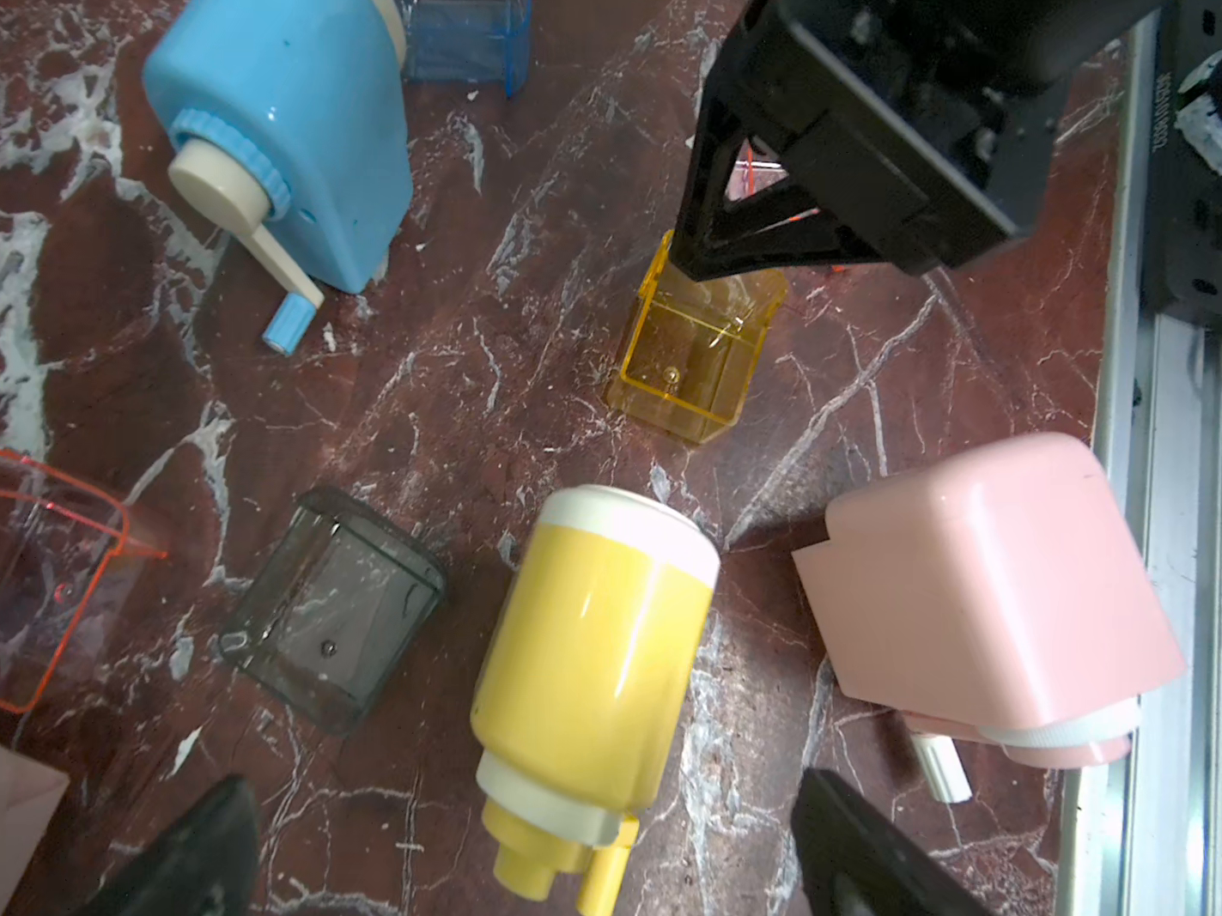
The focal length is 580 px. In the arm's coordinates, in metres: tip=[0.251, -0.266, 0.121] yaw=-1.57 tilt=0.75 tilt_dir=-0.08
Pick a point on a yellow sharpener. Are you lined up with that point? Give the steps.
Yellow sharpener: pixel (595, 660)
Spot straight below the gripper: (517, 759)
Offset right in the picture ~ 0.017 m
Offset up in the picture ~ 0.019 m
Picture right, in the arm's axes = (cos(yaw), sin(yaw)) = (cos(-1.57), sin(-1.57)) = (0.001, -1.000)
Picture up, in the arm's axes = (-sin(yaw), cos(yaw)) = (1.000, 0.001)
Move = offset right * picture right + offset up * picture up = 0.017 * (0.001, -1.000) + 0.019 * (1.000, 0.001) = (0.019, -0.017) m
Goal = tip + move = (0.251, -0.266) + (0.019, -0.017) = (0.270, -0.283) m
Distance to move = sqrt(0.019**2 + (-0.017)**2) = 0.025 m
Lined up (within 0.02 m)? 0.025 >= 0.02, so no
